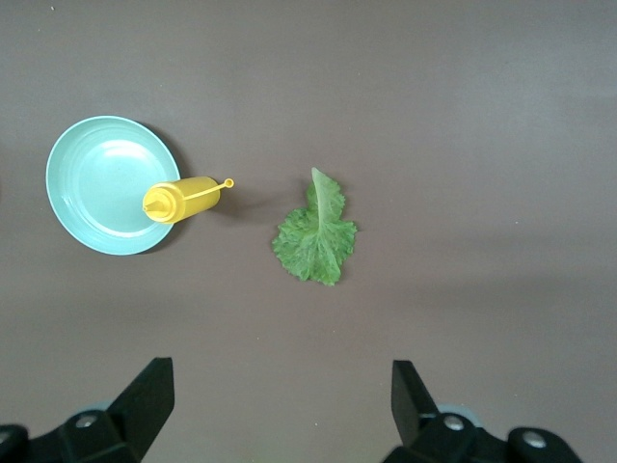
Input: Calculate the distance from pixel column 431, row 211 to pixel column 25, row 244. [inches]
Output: roughly 24.7 inches
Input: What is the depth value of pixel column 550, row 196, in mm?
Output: Depth: 531 millimeters.
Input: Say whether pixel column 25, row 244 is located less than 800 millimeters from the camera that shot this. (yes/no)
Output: Yes
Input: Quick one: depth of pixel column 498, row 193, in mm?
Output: Roughly 534 millimeters.
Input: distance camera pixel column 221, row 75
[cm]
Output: 51.7 centimeters or so.
